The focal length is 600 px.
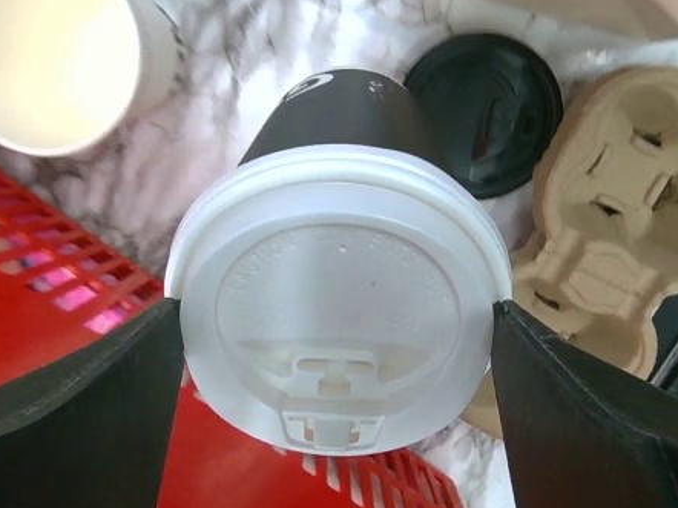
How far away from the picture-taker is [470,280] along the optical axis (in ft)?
0.427

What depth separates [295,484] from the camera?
10.97 inches

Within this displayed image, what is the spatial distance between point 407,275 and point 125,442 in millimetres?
64

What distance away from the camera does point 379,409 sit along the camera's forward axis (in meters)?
0.149

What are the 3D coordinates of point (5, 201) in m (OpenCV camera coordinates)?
(-0.188, -0.030, 0.344)

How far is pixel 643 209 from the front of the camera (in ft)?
1.101

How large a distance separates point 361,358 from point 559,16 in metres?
0.270

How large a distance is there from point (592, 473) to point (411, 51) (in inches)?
11.79

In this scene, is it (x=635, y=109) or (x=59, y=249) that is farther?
(x=59, y=249)

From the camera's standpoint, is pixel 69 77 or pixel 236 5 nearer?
pixel 69 77

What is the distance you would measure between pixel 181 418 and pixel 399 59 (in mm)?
225

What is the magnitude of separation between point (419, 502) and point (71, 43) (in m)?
0.299

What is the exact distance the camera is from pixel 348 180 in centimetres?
12.5

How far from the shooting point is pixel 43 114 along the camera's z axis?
0.884 ft

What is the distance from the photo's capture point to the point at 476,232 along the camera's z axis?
0.131m

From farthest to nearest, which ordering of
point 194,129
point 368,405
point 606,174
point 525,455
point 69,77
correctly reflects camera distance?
point 194,129 → point 606,174 → point 69,77 → point 368,405 → point 525,455

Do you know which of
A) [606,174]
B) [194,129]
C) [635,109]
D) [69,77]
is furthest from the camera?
[194,129]

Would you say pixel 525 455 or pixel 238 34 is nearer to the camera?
pixel 525 455

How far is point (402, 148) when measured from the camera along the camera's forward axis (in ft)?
0.495

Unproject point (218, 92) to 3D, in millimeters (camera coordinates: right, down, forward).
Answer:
(-71, -96, 357)

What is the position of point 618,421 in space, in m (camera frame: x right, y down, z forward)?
(0.035, 0.021, 0.075)

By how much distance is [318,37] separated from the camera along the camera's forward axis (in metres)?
0.344

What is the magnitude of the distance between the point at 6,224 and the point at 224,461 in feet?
0.562
